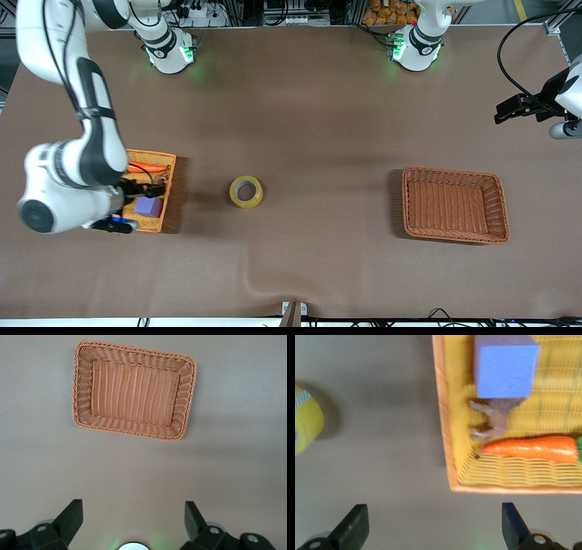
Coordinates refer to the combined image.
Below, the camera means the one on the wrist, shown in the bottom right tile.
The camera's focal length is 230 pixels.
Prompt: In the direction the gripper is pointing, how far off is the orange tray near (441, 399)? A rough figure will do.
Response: ~11 cm

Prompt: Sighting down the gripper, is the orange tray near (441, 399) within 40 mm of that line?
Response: no

